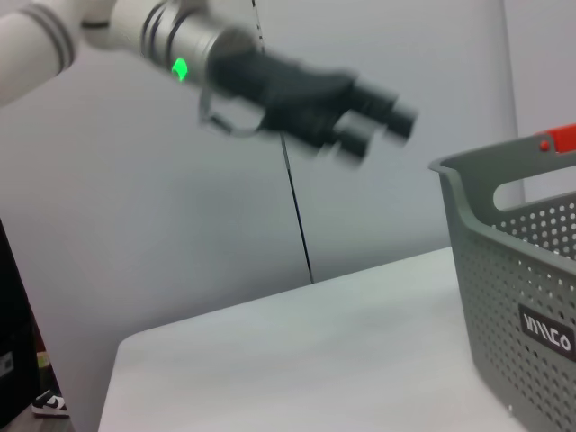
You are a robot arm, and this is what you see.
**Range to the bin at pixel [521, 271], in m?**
0.348

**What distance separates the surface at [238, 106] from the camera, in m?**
0.769

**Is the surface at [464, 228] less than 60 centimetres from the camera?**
yes

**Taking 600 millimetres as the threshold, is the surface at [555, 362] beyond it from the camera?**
no

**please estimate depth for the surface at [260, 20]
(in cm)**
75.0

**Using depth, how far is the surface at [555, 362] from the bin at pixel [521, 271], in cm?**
5.8

